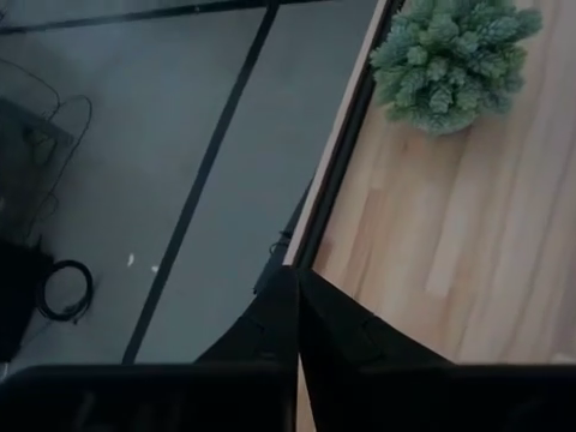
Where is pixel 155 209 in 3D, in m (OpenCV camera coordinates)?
(-0.647, -0.032, 1.851)

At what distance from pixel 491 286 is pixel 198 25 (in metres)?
2.289

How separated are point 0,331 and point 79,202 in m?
0.766

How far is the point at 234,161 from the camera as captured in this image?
1.746 m

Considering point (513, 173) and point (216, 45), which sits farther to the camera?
point (216, 45)

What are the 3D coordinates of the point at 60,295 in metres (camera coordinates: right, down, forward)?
(-1.164, 0.409, 1.894)

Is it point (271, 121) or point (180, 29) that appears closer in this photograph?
point (271, 121)

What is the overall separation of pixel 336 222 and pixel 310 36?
155.2 cm

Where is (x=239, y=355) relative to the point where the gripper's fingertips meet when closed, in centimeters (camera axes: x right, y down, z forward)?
(-1.0, 0.1, -5.1)

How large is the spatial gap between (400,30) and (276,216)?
118.8 centimetres

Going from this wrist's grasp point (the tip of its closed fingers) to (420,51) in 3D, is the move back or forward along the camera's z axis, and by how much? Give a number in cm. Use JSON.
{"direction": "forward", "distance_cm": 26.5}

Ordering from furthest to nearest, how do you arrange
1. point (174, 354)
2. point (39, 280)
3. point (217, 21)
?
point (217, 21) → point (39, 280) → point (174, 354)

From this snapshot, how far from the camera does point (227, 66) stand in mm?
1992

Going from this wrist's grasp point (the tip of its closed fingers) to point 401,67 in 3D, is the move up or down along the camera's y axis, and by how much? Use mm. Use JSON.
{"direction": "up", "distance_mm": 167}

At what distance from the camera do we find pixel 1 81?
3163 mm

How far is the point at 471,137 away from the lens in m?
0.462

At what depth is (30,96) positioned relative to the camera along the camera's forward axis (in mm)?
2829

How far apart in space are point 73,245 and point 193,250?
0.823m

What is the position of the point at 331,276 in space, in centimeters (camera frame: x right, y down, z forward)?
(5.2, 7.4, 47.8)

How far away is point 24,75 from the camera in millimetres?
3010

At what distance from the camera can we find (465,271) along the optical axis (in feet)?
1.371

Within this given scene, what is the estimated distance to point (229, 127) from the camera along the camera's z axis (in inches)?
72.10

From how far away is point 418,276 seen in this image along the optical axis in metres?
0.437

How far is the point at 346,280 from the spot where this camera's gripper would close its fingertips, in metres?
0.370

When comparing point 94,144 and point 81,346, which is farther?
point 94,144

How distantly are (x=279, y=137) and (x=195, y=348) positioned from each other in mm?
940

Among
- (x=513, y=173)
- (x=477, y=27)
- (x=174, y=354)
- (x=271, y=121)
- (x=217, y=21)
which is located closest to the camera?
(x=477, y=27)
